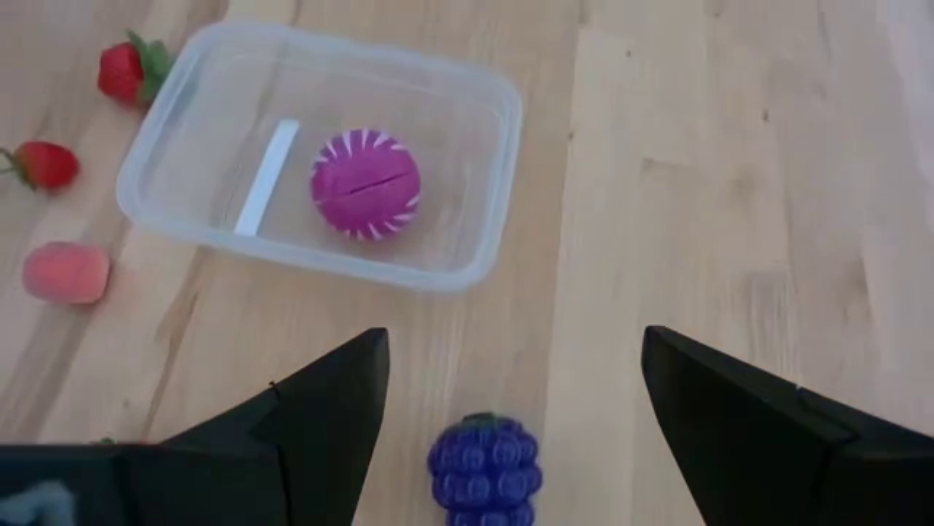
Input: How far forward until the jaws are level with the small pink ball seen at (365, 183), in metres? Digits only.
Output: 0.128
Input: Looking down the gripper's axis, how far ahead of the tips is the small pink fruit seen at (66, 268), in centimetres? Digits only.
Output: 11.2
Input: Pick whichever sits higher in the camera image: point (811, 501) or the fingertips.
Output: the fingertips
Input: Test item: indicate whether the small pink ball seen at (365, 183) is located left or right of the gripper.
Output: left
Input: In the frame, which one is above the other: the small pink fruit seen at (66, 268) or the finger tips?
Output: the small pink fruit seen at (66, 268)
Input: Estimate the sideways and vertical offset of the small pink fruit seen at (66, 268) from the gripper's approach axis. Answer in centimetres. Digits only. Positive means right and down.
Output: (-20.3, 2.4)
